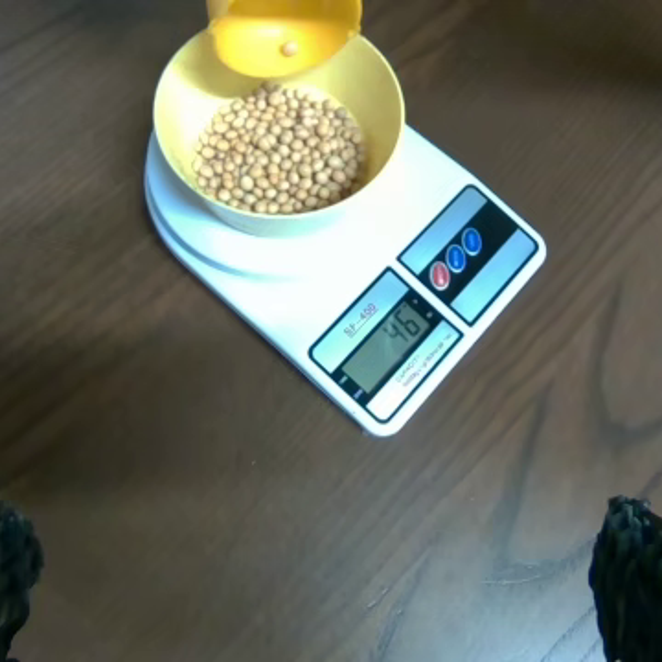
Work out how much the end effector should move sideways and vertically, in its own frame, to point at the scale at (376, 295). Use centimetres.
In the gripper's own frame, pointing the fingers straight at the scale at (376, 295) calls for a shift of 3.0 centimetres to the right and 5.1 centimetres down.
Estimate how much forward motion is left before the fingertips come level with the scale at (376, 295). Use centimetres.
Roughly 22.5 centimetres ahead of the tips.
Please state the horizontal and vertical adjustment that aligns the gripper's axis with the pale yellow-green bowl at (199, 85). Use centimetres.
Move 6.2 centimetres to the left and 5.1 centimetres up.
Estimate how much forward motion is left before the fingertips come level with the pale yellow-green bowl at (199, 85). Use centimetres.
Roughly 26.2 centimetres ahead of the tips.
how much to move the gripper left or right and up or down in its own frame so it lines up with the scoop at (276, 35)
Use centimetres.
To line the gripper up with the scoop at (276, 35) in its own frame, it should move 1.9 centimetres to the left and 7.4 centimetres up.
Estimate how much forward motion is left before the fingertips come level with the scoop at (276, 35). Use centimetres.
Roughly 22.4 centimetres ahead of the tips.
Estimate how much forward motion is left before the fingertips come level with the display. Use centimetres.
Roughly 21.4 centimetres ahead of the tips.
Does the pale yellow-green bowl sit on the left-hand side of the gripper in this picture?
yes
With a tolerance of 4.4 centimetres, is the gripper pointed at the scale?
no
